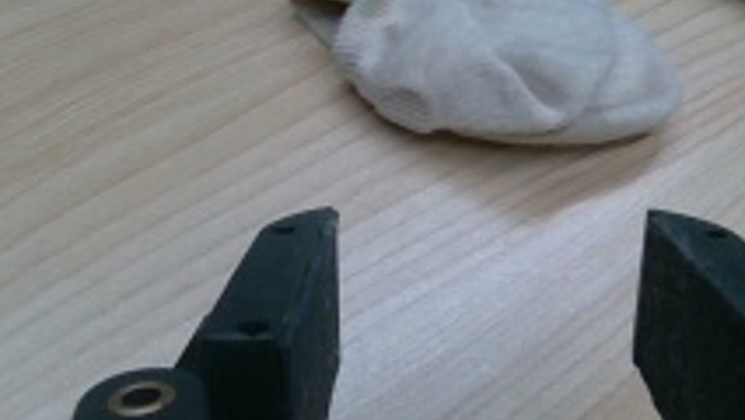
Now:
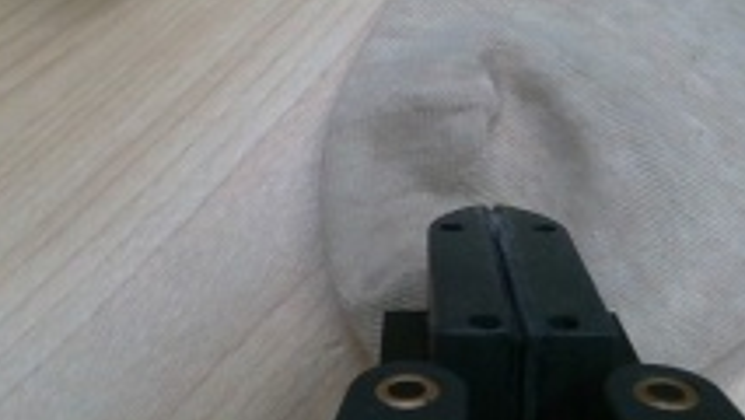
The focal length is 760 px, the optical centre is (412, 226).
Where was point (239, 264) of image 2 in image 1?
hidden
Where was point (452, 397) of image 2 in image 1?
on the gripper
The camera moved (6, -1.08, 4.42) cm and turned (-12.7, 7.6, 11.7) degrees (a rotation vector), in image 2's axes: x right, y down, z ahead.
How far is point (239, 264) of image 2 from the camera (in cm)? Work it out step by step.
Match in image 1: hidden, so can't triangulate
Depth ~ 11.5 cm
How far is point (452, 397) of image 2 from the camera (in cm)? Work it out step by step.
Match in image 1: it moves with the camera, so can't triangulate
Depth ~ 6.5 cm
